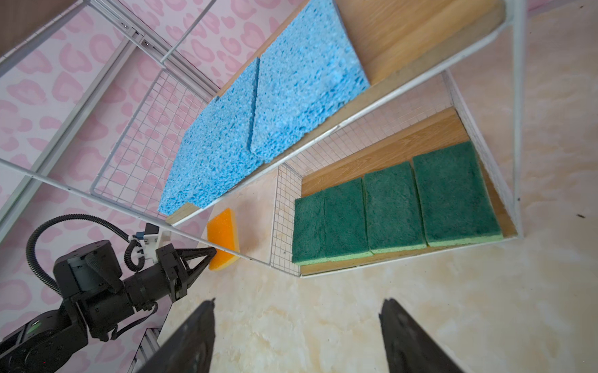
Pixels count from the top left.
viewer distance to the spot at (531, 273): 23.0 centimetres
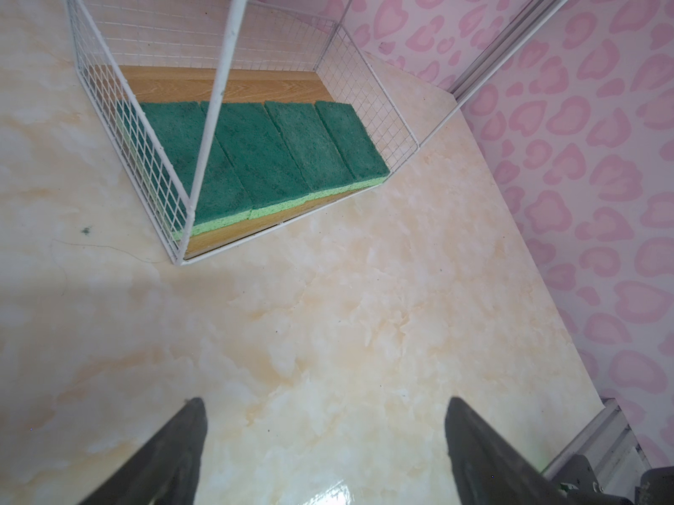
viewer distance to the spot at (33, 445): 15.2 centimetres
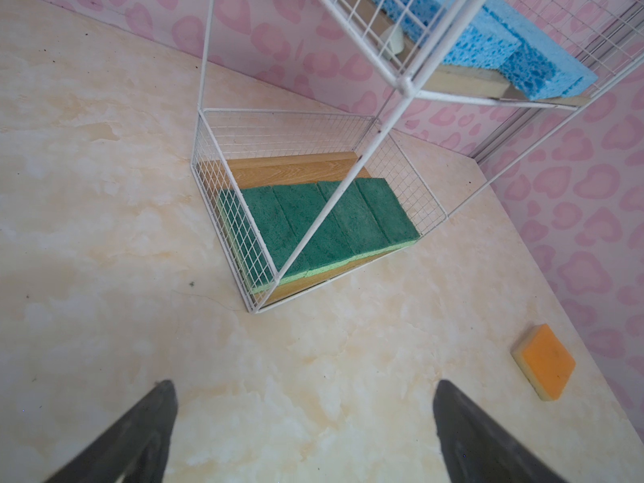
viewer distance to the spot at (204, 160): 33.9 centimetres
